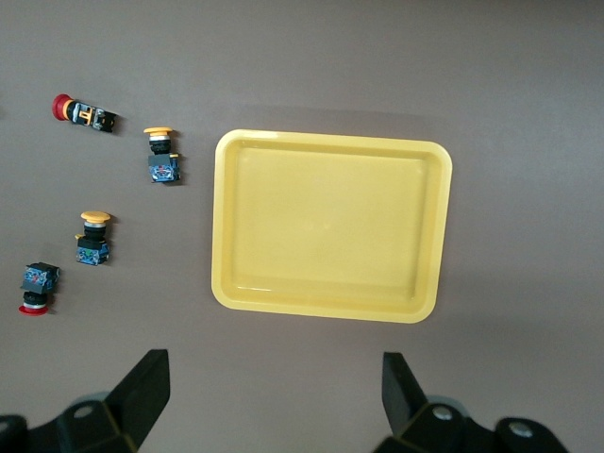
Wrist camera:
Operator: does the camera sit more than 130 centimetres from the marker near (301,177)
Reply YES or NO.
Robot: not in frame
Operator: I want to know how far the point at (231,188) is from the yellow tray near (330,142).
Robot: 16.2 centimetres
